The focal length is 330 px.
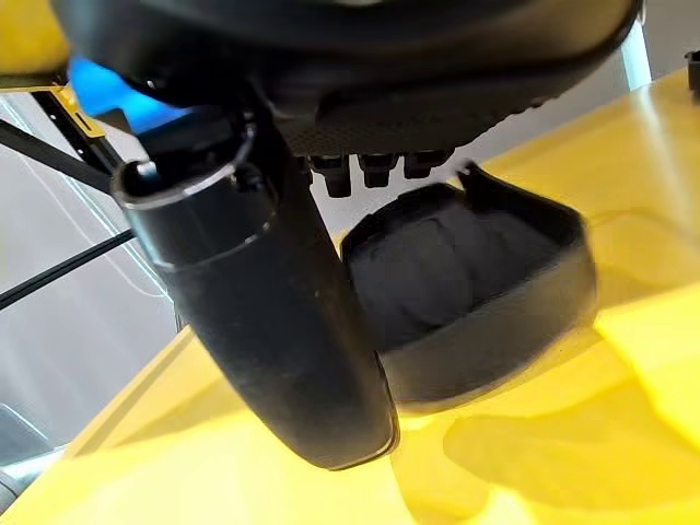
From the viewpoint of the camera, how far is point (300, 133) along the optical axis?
64 millimetres

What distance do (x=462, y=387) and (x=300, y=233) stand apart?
0.376 feet

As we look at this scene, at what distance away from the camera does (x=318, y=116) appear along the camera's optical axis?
58 mm

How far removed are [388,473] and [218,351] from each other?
0.356 ft

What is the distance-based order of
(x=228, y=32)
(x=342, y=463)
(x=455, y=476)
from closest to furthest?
(x=228, y=32) → (x=342, y=463) → (x=455, y=476)

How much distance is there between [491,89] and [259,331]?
5.7 centimetres

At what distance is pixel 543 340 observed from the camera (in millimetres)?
141

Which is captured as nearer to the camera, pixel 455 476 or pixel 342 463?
pixel 342 463

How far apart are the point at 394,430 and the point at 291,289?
0.05 metres

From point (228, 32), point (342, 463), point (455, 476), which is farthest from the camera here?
point (455, 476)

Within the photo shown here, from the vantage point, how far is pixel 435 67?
4.9cm

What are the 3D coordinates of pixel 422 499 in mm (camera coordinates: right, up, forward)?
(27, -84, 121)

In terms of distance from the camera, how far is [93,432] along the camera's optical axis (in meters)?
0.35

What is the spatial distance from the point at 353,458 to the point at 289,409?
25mm

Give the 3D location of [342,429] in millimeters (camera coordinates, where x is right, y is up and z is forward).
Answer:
(-1, -37, 77)

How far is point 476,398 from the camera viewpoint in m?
0.14

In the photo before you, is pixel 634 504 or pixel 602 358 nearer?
pixel 634 504

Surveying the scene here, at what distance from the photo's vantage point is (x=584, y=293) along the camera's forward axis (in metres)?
0.15

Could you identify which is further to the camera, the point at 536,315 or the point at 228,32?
the point at 536,315

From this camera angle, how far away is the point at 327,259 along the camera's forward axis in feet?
0.22

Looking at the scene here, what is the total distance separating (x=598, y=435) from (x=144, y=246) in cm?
13.7

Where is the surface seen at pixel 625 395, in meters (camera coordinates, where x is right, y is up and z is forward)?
(0.093, -0.043, 0.112)

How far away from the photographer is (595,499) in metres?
0.09
